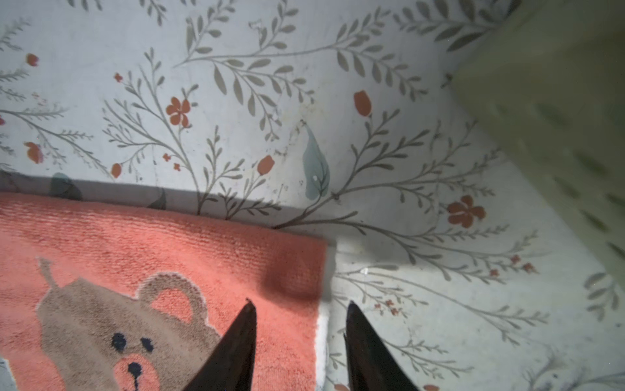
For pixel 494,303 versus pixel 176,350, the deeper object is pixel 176,350.
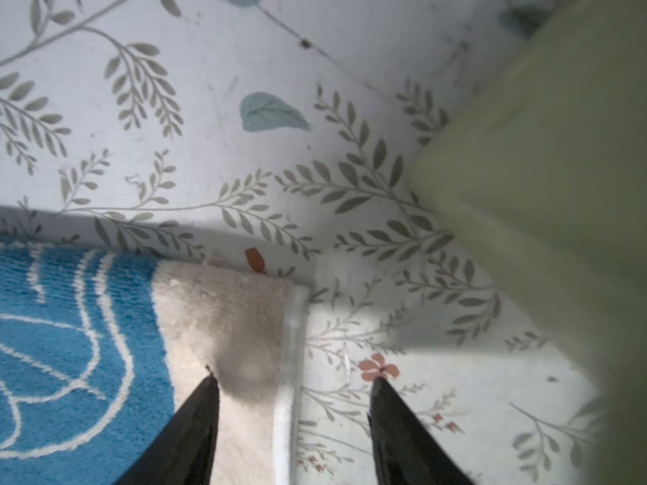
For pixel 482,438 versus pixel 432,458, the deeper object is pixel 482,438.
